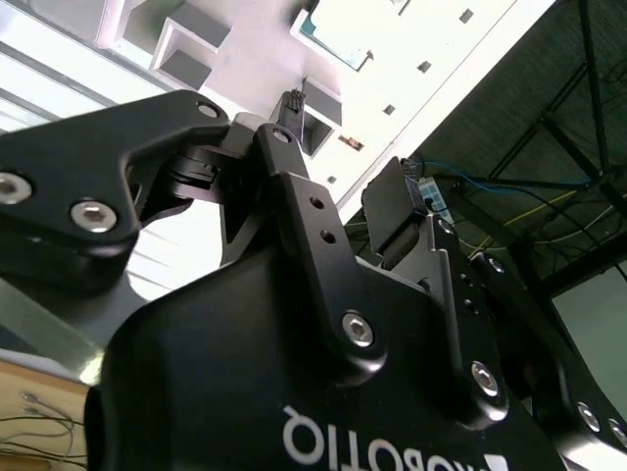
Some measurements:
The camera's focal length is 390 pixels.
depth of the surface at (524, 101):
112.3 centimeters.
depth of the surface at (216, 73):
28.7 centimeters.
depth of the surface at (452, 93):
29.3 centimeters.
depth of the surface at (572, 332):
115.0 centimeters.
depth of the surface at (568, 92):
109.4 centimeters.
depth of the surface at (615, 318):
107.3 centimeters.
